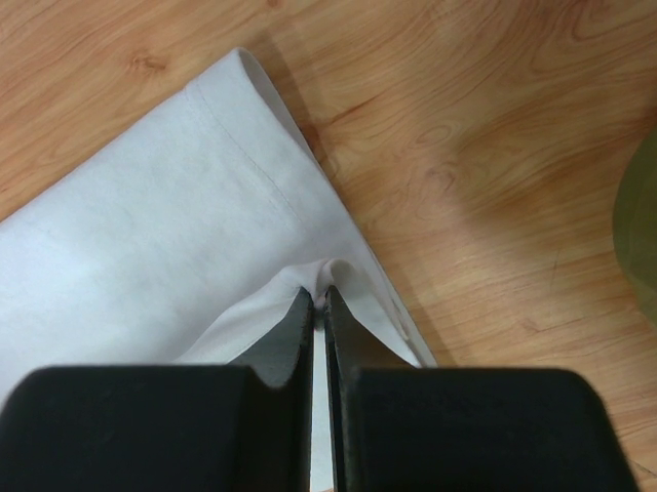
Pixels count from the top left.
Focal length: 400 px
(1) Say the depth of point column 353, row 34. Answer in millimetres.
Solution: 149 millimetres.
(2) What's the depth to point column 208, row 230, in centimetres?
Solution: 17.6 centimetres.
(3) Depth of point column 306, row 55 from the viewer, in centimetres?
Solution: 15.3 centimetres.
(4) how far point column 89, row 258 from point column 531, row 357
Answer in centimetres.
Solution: 20.8 centimetres.
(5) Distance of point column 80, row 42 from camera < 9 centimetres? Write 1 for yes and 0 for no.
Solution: 0
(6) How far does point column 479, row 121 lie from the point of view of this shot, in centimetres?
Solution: 15.1 centimetres.
